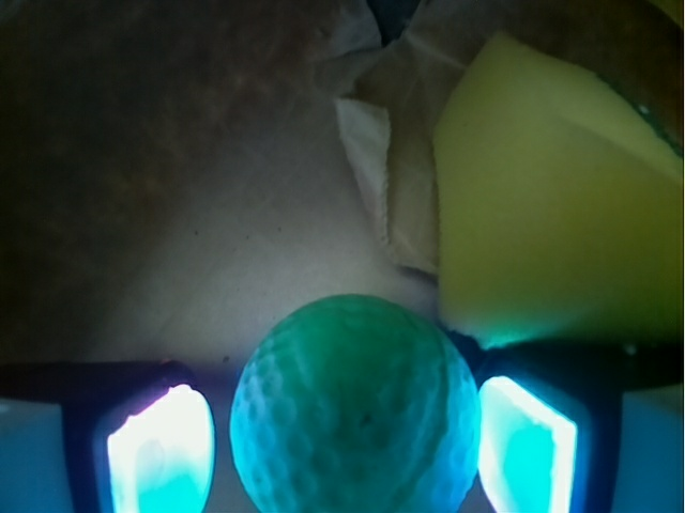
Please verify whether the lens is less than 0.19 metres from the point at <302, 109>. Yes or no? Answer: Yes
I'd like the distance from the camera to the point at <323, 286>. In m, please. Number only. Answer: 0.084
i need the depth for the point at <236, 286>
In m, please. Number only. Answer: 0.084
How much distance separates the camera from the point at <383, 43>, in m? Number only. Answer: 0.083
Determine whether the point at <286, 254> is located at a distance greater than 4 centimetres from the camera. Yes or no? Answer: Yes
